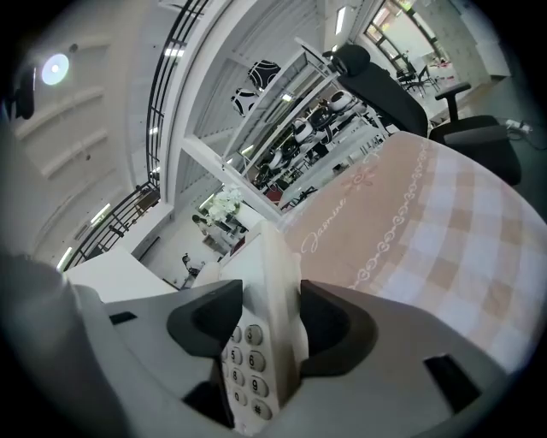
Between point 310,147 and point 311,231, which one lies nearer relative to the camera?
point 311,231

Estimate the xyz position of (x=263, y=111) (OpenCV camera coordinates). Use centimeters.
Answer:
(-12.4, -163.8, 165.3)

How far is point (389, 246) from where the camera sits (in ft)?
0.481

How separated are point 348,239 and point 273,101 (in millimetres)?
2260

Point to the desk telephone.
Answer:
(272, 291)

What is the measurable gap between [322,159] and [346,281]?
2.286 meters

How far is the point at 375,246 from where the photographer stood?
0.165 metres

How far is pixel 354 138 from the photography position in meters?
1.448

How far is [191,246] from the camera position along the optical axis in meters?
4.243

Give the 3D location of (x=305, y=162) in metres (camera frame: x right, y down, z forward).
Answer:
(1.132, -1.836, 4.042)

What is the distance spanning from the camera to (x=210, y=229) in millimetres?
3029

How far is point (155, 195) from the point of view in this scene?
11.112 feet

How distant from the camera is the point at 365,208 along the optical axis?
8.99 inches

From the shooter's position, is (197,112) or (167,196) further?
(167,196)

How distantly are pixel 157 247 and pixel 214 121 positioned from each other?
427.0 centimetres

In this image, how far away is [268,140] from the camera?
151.7 cm

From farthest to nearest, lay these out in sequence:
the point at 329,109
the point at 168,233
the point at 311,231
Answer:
the point at 168,233 → the point at 329,109 → the point at 311,231

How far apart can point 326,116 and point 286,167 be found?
0.826 meters
